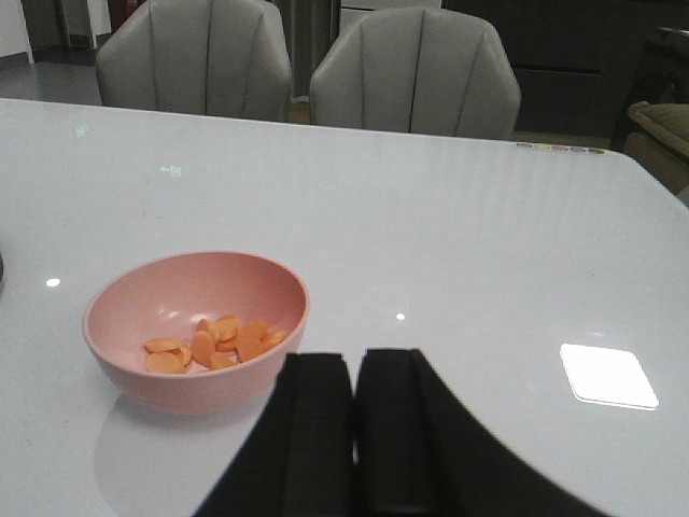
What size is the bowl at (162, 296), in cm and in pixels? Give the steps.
Actual span ≈ 12.2 cm
Edges: (83, 332), (303, 332)
Apparent span = 303 − 83 = 220 px
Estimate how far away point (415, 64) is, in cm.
127.5
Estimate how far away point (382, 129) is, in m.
1.306
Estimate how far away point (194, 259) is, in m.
0.386
